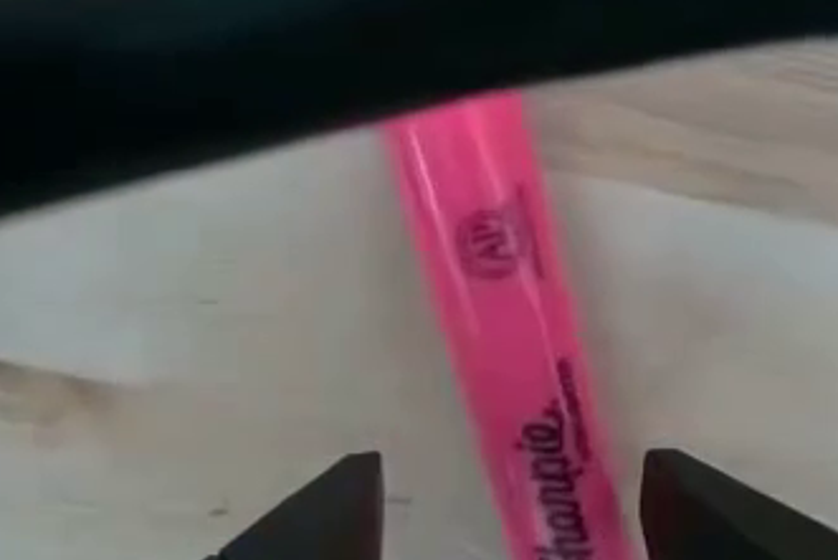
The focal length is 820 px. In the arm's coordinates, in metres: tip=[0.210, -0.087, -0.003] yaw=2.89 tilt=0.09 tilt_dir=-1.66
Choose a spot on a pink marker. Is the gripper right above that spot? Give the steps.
Pink marker: pixel (502, 320)
Spot straight below the gripper: (521, 493)
Offset right in the picture ≈ -0.002 m
Offset up in the picture ≈ 0.024 m
Picture right, in the arm's axes = (cos(yaw), sin(yaw)) = (cos(2.89), sin(2.89)) = (-0.969, 0.249)
Picture up, in the arm's axes = (-sin(yaw), cos(yaw)) = (-0.249, -0.969)
Move = offset right × picture right + offset up × picture up = -0.002 × (-0.969, 0.249) + 0.024 × (-0.249, -0.969) = (-0.004, -0.024) m
New position = tip + move = (0.210, -0.087) + (-0.004, -0.024) = (0.206, -0.111) m
Length of the move = √((-0.004)² + (-0.024)²) = 0.024 m
Lined up (within 0.02 m)? 0.024 ≥ 0.02, so no
